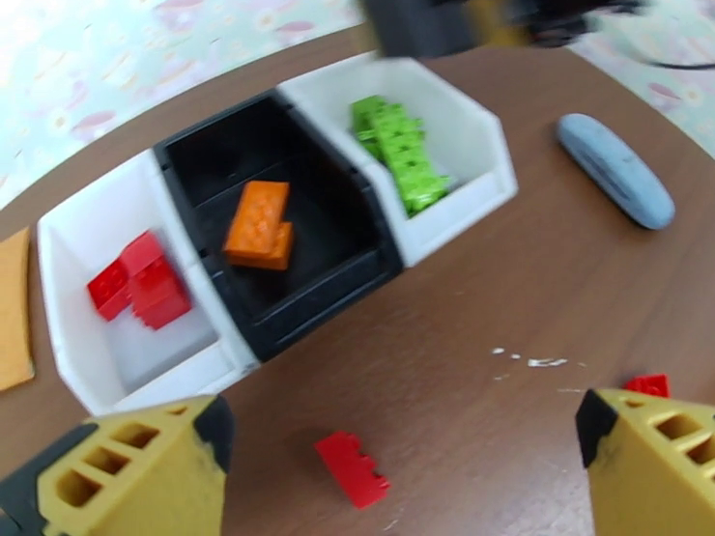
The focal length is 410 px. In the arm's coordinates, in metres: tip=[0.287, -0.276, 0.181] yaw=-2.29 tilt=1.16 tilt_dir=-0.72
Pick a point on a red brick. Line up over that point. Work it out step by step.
Red brick: pixel (354, 469)
Where the gripper would land: (392, 475)
Offset right in the picture ≈ -0.022 m
Offset up in the picture ≈ 0.001 m
Picture right, in the arm's axes = (cos(yaw), sin(yaw)) = (cos(-2.29), sin(-2.29)) = (-0.659, -0.752)
Picture up, in the arm's axes = (-sin(yaw), cos(yaw)) = (0.752, -0.659)
Move = offset right × picture right + offset up × picture up = -0.022 × (-0.659, -0.752) + 0.001 × (0.752, -0.659) = (0.015, 0.016) m
Goal = tip + move = (0.287, -0.276) + (0.015, 0.016) = (0.302, -0.260) m
Length of the move = √(0.015² + 0.016²) = 0.022 m
Lined up already (within 0.02 m)? 0.022 ≥ 0.02, so no
